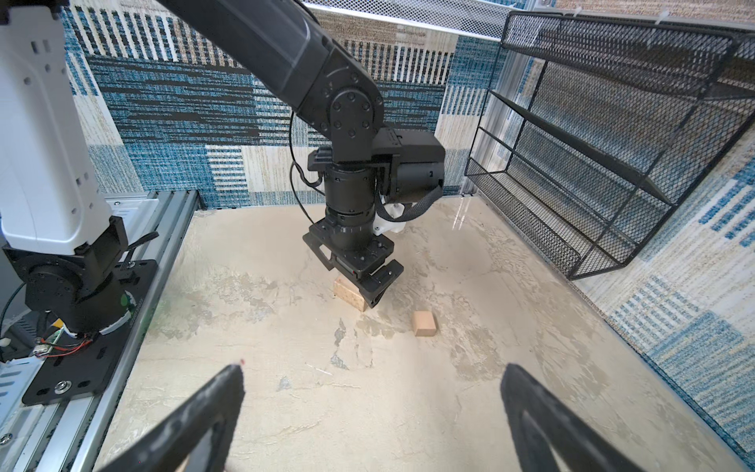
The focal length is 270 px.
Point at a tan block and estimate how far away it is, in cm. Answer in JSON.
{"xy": [344, 289], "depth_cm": 41.7}
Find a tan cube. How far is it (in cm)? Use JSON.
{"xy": [423, 321], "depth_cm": 39.6}
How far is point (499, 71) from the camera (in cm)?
63.7
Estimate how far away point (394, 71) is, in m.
0.575
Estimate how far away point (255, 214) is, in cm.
57.2
